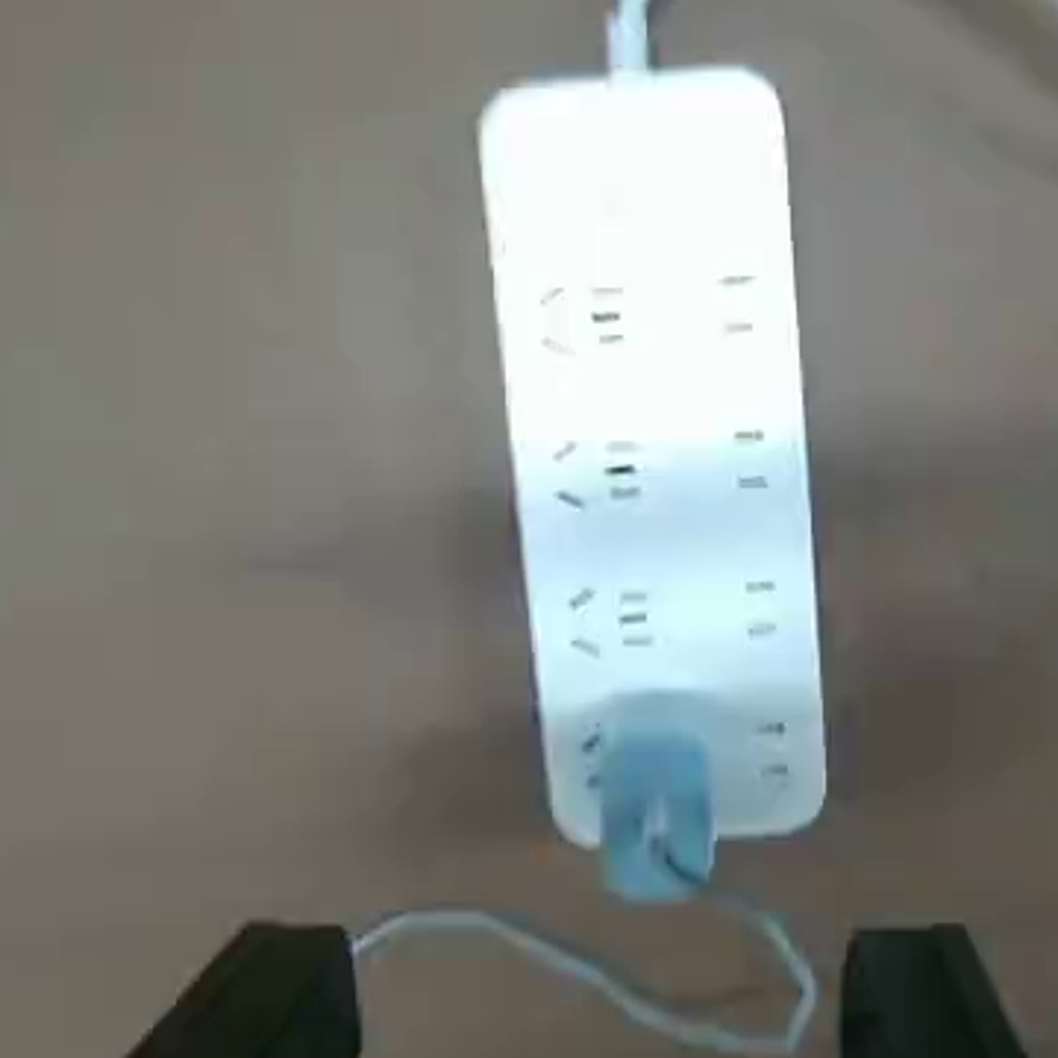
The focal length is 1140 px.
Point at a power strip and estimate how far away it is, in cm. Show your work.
Pixel: (642, 236)
Endpoints: (626, 76), (685, 746)
Size in pixels = √((685 − 626)² + (746 − 76)²) = 673 px
Physical size ≈ 18.5 cm
Depth = focal length × physical size ÷ size in pixels = 1140 × 18.5 ÷ 673 = 31.3 cm
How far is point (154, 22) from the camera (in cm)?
31.5
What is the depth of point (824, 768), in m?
0.332
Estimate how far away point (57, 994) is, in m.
0.367
